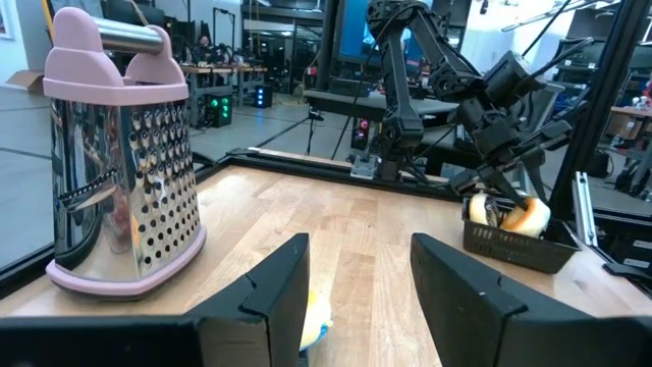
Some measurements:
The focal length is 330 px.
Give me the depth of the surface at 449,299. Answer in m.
0.079m.
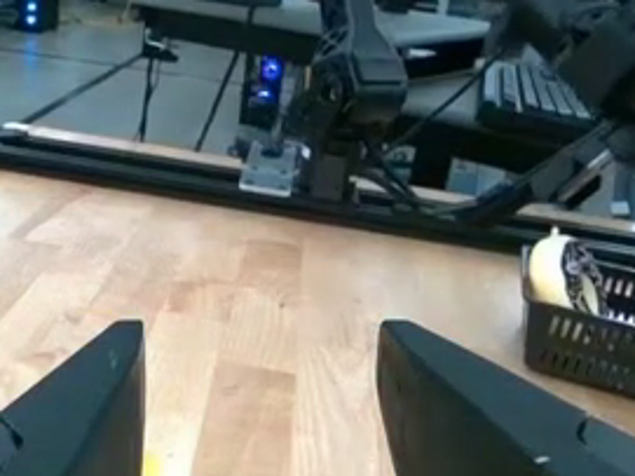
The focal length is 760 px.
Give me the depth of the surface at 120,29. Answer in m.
5.369m.
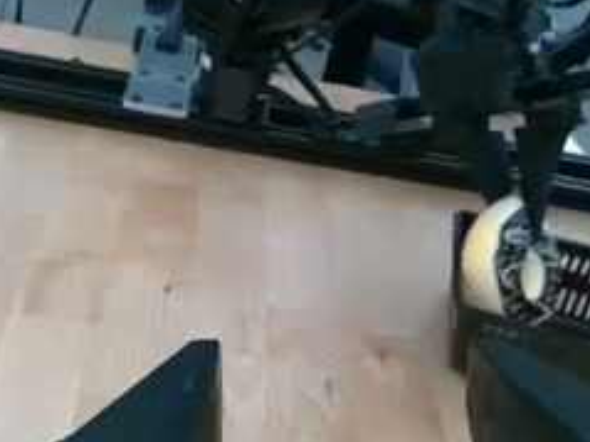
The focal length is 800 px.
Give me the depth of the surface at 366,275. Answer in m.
0.525m.
